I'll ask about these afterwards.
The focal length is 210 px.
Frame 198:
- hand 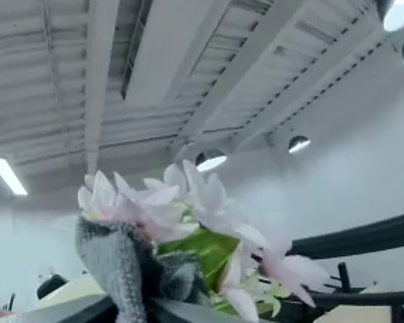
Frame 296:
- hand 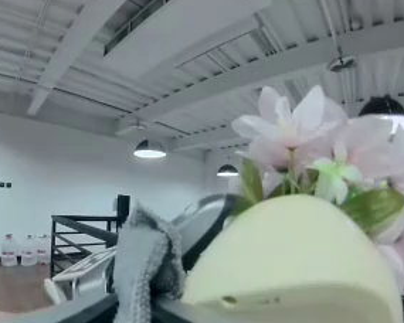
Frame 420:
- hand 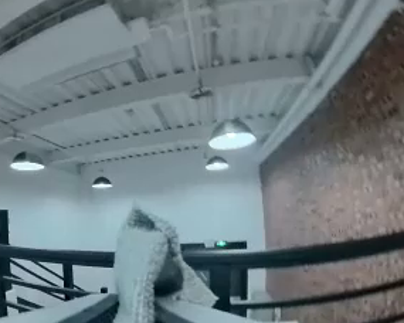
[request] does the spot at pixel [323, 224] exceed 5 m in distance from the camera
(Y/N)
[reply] N
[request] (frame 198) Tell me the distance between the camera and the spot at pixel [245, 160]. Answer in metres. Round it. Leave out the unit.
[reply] 5.8
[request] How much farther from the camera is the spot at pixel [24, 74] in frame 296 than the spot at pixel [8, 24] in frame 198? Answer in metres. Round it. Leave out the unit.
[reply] 1.2
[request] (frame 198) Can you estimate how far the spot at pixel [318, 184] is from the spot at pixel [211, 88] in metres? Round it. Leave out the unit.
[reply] 4.0
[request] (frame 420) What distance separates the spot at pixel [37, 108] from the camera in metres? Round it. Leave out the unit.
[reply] 2.8
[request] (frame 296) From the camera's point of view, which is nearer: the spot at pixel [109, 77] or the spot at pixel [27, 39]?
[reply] spot at pixel [27, 39]
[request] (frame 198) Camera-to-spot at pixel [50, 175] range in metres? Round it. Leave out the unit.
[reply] 3.3
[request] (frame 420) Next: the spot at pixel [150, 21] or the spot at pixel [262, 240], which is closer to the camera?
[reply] spot at pixel [150, 21]
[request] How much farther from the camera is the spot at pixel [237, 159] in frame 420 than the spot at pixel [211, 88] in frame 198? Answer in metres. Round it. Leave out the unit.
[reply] 3.0
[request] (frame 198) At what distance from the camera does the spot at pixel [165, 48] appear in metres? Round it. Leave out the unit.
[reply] 1.8
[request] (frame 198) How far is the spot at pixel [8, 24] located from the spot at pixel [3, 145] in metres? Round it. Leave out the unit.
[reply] 1.9
